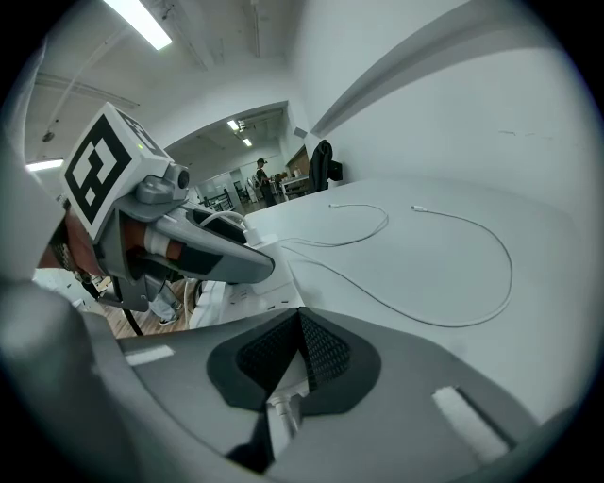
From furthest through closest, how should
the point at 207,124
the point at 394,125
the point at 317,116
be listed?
the point at 207,124 → the point at 317,116 → the point at 394,125

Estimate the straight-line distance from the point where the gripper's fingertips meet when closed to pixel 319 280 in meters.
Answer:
0.085

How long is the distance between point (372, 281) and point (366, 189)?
55.5 centimetres

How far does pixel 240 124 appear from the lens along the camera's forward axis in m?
3.193

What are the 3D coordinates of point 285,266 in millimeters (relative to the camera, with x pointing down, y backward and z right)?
(29, -146, -19)

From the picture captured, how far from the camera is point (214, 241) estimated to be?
94 mm

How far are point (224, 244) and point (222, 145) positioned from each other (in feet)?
19.103

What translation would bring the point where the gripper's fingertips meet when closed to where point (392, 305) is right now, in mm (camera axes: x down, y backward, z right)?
(15, -17, 98)

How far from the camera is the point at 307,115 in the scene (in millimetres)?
1777

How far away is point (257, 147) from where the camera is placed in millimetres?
4334

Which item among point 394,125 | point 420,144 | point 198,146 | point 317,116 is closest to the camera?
point 420,144

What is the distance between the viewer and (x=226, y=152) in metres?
4.185

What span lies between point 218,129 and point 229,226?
5180 millimetres

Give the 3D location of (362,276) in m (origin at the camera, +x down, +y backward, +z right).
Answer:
(0.049, -0.171, 0.076)

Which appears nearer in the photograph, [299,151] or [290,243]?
[290,243]

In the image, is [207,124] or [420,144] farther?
[207,124]

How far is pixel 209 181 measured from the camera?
4.375 meters

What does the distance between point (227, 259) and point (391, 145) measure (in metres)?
1.284

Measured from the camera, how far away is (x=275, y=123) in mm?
4068

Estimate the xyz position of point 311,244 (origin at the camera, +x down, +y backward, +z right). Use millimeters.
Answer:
(11, -278, 17)

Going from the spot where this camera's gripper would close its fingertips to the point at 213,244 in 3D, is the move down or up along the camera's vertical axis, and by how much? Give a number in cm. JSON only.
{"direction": "up", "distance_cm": 4.9}

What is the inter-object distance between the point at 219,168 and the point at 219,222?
18.668ft

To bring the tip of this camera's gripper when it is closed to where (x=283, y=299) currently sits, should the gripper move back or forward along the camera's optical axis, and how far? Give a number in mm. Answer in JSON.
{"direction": "forward", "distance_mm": 35}

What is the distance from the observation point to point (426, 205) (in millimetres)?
301

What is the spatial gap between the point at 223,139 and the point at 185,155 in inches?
59.76

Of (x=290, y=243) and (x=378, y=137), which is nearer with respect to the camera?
(x=290, y=243)

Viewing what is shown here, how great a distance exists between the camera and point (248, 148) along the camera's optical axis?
4.294m
